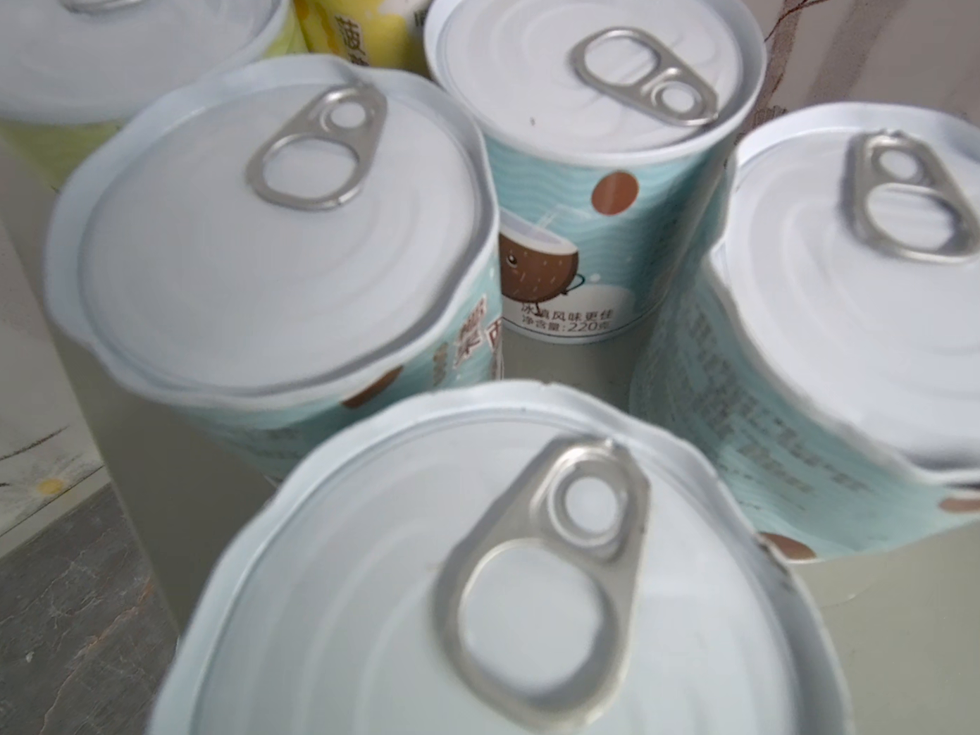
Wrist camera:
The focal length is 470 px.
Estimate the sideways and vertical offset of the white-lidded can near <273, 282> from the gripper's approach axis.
39 mm to the left / 68 mm up
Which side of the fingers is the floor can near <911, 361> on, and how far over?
60 mm to the right
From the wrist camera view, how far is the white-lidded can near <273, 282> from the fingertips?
approximately 80 mm
